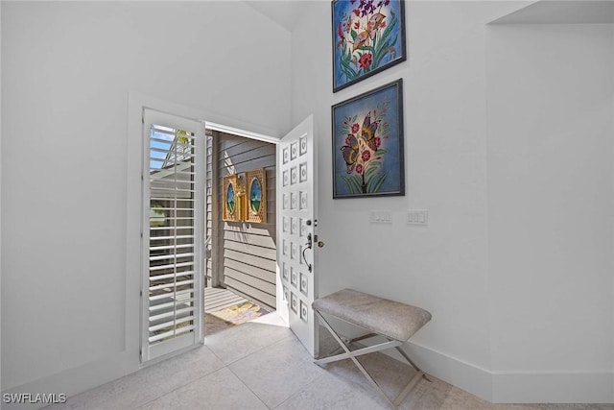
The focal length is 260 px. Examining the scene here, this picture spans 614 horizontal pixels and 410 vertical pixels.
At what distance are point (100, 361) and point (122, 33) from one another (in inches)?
93.3

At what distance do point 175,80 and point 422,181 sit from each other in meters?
2.16

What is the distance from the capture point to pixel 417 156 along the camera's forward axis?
1.92 m

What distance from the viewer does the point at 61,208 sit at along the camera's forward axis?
5.51ft

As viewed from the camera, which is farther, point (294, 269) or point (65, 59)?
point (294, 269)

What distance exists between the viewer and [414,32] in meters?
1.92

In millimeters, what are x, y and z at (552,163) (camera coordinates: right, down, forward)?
(1488, -250, 1571)

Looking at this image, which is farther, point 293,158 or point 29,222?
point 293,158

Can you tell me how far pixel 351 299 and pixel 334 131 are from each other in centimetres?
151

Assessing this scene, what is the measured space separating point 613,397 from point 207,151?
5.11 m

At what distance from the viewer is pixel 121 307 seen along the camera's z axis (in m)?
1.90

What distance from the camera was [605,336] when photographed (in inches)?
60.4

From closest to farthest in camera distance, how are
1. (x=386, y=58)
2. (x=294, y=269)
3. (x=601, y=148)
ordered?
(x=601, y=148)
(x=386, y=58)
(x=294, y=269)

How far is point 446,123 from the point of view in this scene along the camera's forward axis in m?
1.78

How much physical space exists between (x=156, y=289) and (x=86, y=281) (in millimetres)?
440

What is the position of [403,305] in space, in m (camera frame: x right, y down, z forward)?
(0.69, 0.72, 1.85)

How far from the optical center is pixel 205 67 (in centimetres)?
236

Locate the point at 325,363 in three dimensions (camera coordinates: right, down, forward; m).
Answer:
(0.15, 1.23, 2.01)

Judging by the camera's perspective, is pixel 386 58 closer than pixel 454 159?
No

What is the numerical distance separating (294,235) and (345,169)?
785mm

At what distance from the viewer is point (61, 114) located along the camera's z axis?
5.54 ft

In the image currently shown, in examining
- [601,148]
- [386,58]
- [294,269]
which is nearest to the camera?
[601,148]

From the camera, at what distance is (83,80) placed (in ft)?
5.80
